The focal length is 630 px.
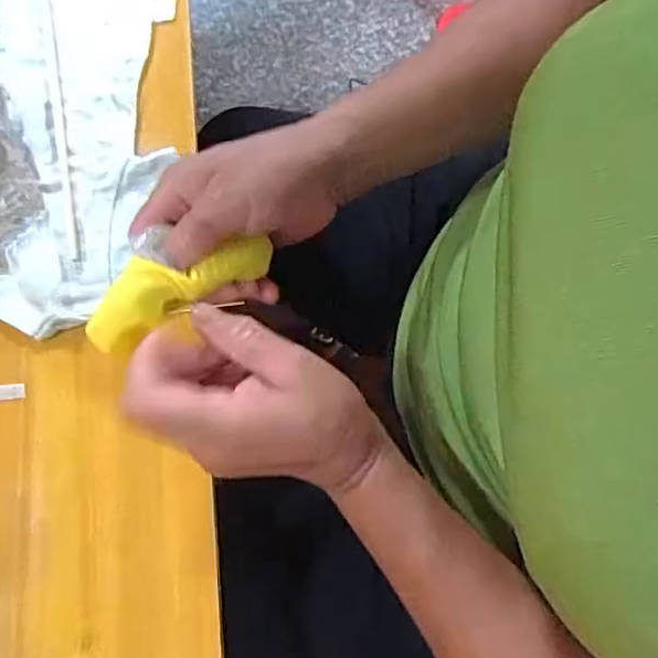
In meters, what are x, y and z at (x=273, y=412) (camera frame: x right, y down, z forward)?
(-0.025, 0.037, 0.284)

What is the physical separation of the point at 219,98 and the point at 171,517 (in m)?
0.811

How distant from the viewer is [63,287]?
0.402m

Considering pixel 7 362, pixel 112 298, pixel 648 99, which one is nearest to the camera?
pixel 648 99

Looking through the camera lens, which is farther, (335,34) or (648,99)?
(335,34)

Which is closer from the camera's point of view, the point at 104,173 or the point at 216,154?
the point at 216,154

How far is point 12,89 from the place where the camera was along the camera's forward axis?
17.31 inches

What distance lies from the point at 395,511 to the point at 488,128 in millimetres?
215

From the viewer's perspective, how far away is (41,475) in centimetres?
38.3

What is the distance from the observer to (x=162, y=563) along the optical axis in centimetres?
36.0

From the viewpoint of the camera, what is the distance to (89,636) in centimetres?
34.9

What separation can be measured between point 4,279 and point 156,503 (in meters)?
0.174

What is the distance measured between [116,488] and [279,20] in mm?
926

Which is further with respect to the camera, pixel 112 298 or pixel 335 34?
pixel 335 34

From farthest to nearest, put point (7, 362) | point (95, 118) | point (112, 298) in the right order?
point (95, 118) > point (7, 362) > point (112, 298)

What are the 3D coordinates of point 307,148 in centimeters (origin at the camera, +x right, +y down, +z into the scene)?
(-1.1, -9.2, 31.9)

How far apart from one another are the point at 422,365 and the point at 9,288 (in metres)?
0.266

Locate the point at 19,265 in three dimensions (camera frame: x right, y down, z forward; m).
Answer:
(-0.200, -0.041, 0.400)

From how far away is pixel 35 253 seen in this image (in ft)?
1.327

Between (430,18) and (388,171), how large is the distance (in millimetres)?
844

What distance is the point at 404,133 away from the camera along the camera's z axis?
13.48 inches

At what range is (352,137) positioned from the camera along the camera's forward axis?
32.8cm

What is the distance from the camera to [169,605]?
35.4 cm
